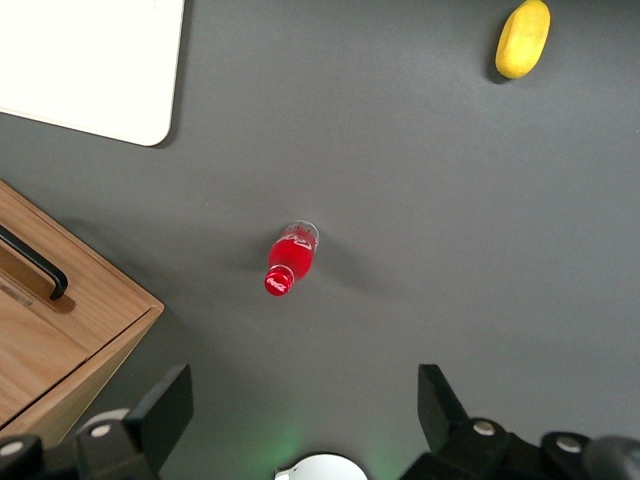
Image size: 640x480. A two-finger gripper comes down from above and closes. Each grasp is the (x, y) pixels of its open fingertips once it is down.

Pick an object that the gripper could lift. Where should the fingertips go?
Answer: [[262, 254], [305, 288]]

